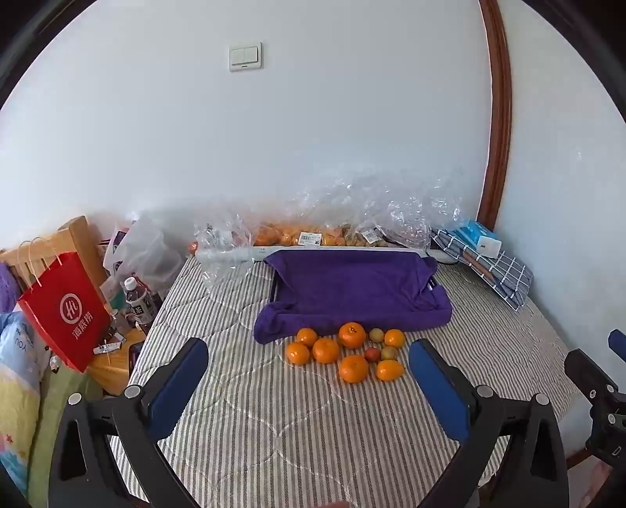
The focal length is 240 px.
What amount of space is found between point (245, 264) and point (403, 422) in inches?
18.31

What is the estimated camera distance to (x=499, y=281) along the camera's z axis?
440mm

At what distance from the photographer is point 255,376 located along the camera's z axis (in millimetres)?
324

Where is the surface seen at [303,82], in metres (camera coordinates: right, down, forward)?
(-0.015, -0.488, 0.480)

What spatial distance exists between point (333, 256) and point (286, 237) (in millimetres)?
150

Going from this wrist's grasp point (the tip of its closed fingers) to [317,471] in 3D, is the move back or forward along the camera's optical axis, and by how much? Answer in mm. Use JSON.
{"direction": "forward", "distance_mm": 77}

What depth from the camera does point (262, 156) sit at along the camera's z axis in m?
0.58

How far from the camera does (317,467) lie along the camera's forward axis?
0.21 metres

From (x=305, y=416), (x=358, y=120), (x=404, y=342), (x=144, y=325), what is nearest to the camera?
(x=305, y=416)

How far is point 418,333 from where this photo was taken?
38.7cm

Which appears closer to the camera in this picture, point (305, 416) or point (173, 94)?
point (305, 416)

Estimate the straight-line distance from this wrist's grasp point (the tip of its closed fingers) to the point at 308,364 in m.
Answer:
0.24

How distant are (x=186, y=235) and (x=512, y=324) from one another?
36.19 inches

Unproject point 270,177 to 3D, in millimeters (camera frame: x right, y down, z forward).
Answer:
(-105, -255, 618)

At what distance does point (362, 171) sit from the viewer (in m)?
0.62

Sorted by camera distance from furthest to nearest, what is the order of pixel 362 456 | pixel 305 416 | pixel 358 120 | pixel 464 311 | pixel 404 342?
pixel 358 120, pixel 464 311, pixel 404 342, pixel 305 416, pixel 362 456

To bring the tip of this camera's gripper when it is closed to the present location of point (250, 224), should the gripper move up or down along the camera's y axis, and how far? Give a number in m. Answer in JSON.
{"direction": "up", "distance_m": 0.147}

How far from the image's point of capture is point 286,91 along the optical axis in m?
0.49

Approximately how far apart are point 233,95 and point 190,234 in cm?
43.5

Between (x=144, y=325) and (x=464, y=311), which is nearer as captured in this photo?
(x=464, y=311)

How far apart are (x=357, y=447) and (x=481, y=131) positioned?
91.4 centimetres

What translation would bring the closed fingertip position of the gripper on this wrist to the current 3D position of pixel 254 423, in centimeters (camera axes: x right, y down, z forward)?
(-7.0, 16.1, 12.8)

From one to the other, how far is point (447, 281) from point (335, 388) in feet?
1.27

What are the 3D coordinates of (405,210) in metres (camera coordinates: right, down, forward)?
(0.250, -0.160, 0.579)

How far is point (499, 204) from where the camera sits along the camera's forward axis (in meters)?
0.63

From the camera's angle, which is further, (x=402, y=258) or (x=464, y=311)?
(x=402, y=258)

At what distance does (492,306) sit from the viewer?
1.416 feet
